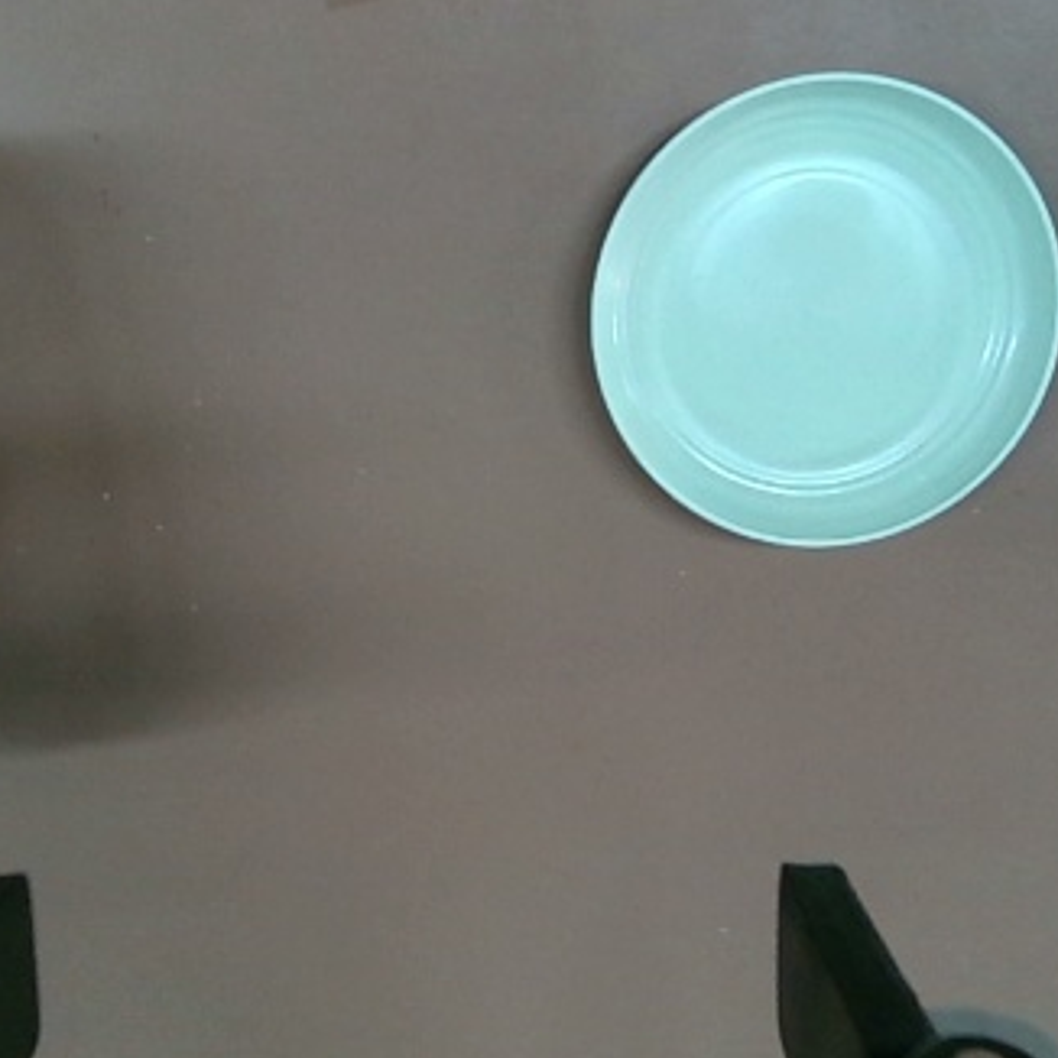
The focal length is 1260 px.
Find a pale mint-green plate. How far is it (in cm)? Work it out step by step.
Pixel: (825, 293)
Edges: (827, 76), (827, 543)
Apparent size = 543 - 76 = 467 px
Real size ≈ 19.9 cm
Depth = focal length × real size / apparent size = 1260 × 19.9 / 467 = 53.7 cm
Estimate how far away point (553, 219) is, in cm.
54.1
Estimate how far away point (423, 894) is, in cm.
60.4
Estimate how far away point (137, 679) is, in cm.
58.1
